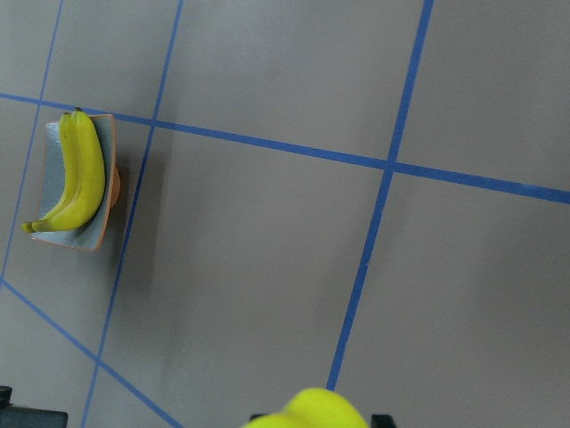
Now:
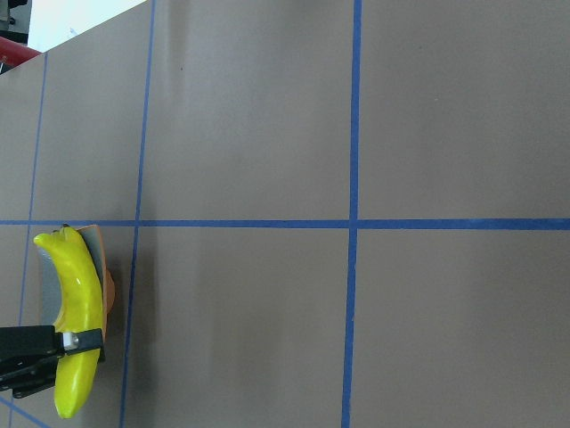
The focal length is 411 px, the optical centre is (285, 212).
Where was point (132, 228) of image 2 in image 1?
[147, 127]
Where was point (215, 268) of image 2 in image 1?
[230, 185]
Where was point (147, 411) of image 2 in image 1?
[136, 312]
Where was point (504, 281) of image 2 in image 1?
[542, 255]
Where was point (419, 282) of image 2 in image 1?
[448, 239]
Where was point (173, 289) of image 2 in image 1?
[181, 198]
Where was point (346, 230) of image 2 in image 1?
[381, 171]
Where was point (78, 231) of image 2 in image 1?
[91, 118]
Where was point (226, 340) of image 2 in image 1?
[229, 259]
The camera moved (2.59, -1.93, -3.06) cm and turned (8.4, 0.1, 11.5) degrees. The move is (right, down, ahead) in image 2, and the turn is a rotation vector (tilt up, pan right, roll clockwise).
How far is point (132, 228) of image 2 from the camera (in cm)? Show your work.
Match in image 1: (147, 127)
Lens distortion: small
Corrected for the turn = (147, 127) rotated by (-8.4, -0.1, -11.5) degrees = (140, 217)
Disparity in y = 217 - 228 = -11 px
Pixels from centre = 217 - 212 = 5 px
Depth = (focal length * move down - pixels from centre * move ahead) / disparity = (411 * (-1.93) - 5 * (-3.06)) / (-11) = (-793.23 - (-15.3)) / (-11) = -777.93 / (-11) = 70.7 cm
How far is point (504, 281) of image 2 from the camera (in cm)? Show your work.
Match in image 1: (542, 255)
Lens distortion: small
Corrected for the turn = (542, 255) rotated by (-8.4, -0.1, -11.5) degrees = (555, 263)
Disparity in x = 555 - 504 = 51 px
Pixels from centre = 555 - 285 = 270 px
Depth = (focal length * move right - pixels from centre * move ahead) / disparity = (411 * 2.59 - 270 * (-3.06)) / 51 = (1064.49 - (-826.2)) / 51 = 1890.69 / 51 = 37.1 cm
